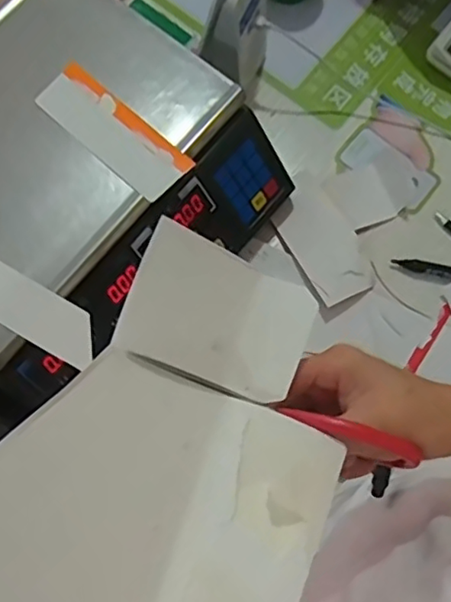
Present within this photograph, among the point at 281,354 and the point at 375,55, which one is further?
the point at 375,55

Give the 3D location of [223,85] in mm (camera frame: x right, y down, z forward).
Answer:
(-3, -191, 578)

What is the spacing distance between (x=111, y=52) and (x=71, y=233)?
17.9 cm

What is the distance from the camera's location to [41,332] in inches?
19.45

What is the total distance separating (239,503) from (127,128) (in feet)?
1.298

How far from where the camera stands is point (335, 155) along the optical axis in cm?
69.1

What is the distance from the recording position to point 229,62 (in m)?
0.651

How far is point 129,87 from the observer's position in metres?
0.580

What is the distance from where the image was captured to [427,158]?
688mm

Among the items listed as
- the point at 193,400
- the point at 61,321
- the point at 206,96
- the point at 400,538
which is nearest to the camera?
the point at 193,400

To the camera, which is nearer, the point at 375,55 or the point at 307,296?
the point at 307,296

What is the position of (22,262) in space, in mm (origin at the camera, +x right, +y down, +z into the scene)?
(-176, -31, 521)

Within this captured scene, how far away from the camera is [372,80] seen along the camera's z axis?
0.719 m

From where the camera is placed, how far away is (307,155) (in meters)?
0.689

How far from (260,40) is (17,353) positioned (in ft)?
1.431

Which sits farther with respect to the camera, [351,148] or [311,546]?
[351,148]

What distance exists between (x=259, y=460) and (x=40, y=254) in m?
0.326

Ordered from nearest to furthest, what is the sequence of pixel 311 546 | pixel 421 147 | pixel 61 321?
1. pixel 311 546
2. pixel 61 321
3. pixel 421 147

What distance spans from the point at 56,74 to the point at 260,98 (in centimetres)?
24.1

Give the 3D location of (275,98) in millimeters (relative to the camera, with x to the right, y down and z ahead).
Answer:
(56, -223, 719)

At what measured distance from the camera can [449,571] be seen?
10.65 inches

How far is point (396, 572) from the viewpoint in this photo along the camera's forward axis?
314mm

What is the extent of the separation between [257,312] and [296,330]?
23 millimetres
